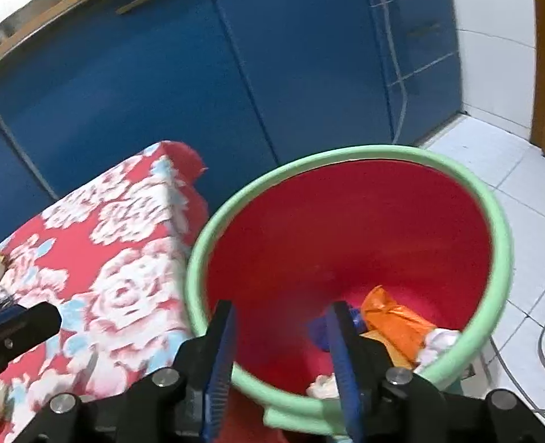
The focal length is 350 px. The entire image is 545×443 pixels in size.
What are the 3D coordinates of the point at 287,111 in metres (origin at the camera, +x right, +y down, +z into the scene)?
(0.034, -0.250, 0.775)

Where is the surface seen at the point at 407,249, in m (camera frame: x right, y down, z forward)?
(0.147, 0.031, 0.364)

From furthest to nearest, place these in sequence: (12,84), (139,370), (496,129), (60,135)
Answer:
(496,129) → (60,135) → (12,84) → (139,370)

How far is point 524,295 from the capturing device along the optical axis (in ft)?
2.079

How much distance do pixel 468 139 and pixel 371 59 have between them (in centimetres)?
49.3

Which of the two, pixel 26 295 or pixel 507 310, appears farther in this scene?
pixel 507 310

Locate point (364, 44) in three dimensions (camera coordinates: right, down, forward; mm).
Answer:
(228, -442, 779)

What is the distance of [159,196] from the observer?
35.1 centimetres

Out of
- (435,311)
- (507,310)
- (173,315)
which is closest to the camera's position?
(173,315)

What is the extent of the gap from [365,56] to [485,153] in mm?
522

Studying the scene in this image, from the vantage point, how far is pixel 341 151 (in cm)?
33.0

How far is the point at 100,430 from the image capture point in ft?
0.204

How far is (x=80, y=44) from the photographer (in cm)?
49.2

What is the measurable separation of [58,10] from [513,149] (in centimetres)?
126.0

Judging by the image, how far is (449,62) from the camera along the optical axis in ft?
3.138

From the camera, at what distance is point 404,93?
0.925 metres

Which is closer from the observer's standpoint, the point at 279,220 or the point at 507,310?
the point at 279,220

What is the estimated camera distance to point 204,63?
24.70 inches

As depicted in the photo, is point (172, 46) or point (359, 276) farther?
point (172, 46)

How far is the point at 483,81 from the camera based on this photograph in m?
0.966

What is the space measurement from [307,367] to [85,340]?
272 millimetres

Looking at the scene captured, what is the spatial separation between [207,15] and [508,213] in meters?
0.874

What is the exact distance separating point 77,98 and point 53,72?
0.227 feet
